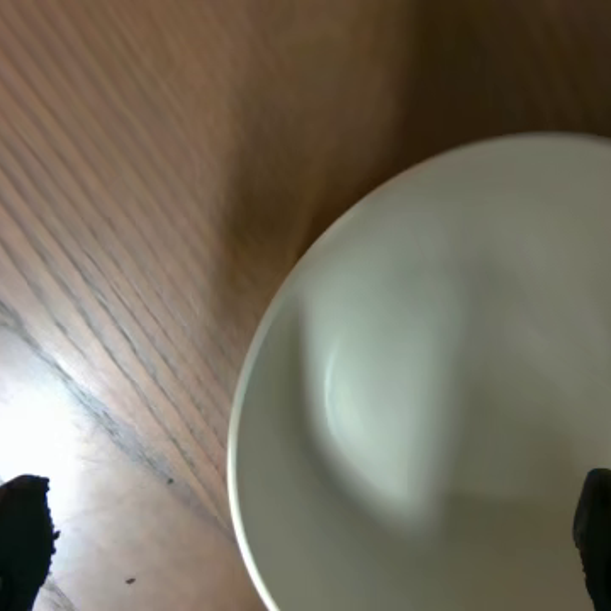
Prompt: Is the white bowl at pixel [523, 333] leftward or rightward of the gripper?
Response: I'd say right.

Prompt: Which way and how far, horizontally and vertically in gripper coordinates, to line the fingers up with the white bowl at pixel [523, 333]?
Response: Go 8.6cm right and 3.1cm down.

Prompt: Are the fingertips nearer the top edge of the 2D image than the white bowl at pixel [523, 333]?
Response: Nope.

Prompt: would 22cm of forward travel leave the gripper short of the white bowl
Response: nope

